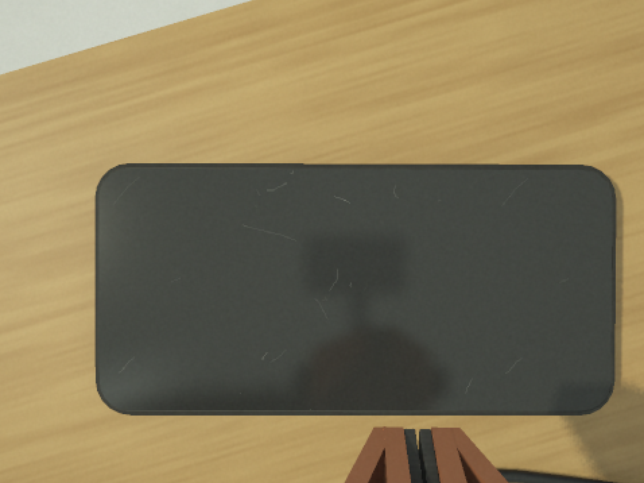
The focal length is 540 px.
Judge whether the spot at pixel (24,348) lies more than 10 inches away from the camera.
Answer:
No.
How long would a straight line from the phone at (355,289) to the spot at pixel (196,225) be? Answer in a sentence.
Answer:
The vector from the phone at (355,289) to the spot at pixel (196,225) has a length of 2.0 inches.
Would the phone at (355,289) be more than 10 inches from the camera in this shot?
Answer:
No.
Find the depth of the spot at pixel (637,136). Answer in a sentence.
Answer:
Looking through the camera, the spot at pixel (637,136) is about 6.5 inches away.
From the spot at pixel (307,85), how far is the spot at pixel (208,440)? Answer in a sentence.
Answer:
From the spot at pixel (307,85) to the spot at pixel (208,440) it is 4.5 inches.
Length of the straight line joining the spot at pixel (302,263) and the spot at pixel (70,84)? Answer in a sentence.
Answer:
Going straight from the spot at pixel (302,263) to the spot at pixel (70,84) covers 3.6 inches.
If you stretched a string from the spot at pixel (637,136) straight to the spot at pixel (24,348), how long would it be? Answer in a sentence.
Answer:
Measured in 3D, the distance from the spot at pixel (637,136) to the spot at pixel (24,348) is 7.9 inches.
